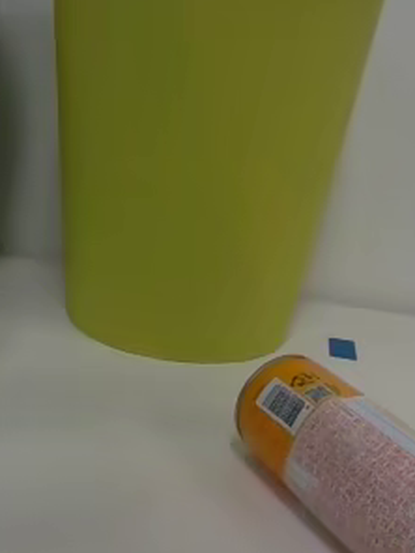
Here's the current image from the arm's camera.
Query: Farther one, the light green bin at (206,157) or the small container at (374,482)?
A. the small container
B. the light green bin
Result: B. the light green bin
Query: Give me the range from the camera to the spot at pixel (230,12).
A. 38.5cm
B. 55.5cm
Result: A. 38.5cm
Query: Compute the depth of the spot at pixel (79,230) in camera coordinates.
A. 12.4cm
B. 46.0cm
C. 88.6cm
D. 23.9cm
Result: B. 46.0cm
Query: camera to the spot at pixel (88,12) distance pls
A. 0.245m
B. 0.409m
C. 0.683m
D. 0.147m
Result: B. 0.409m
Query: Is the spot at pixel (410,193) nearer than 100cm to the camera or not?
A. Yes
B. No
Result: A. Yes
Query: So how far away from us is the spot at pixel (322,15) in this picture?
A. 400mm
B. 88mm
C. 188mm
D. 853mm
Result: A. 400mm
